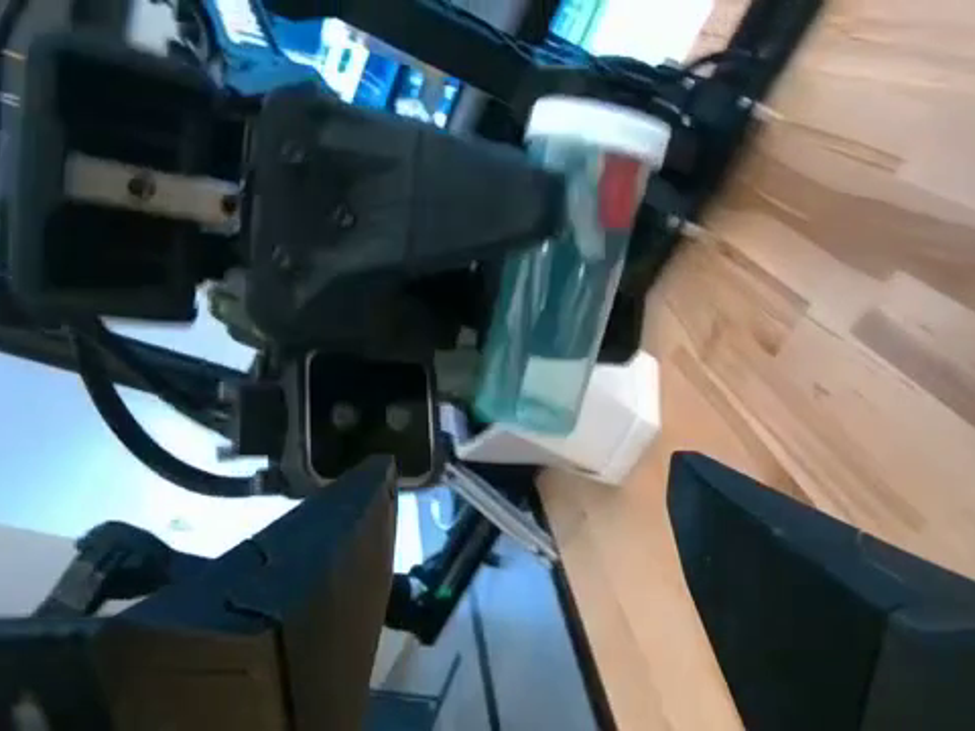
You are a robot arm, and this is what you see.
1. What vertical correction in the tool frame aligns the tool tip with the white round cap at pixel (622,130)?
a. 5.3 cm up
b. 5.3 cm down
a
2. If the end effector travels 20 cm straight along where it's pointed, does it stop short of the white round cap at pixel (622,130)?
a. Yes
b. No
b
3. From the jaws, how far left or right is the white round cap at pixel (622,130)?
a. 2.3 cm to the left
b. 2.3 cm to the right
b
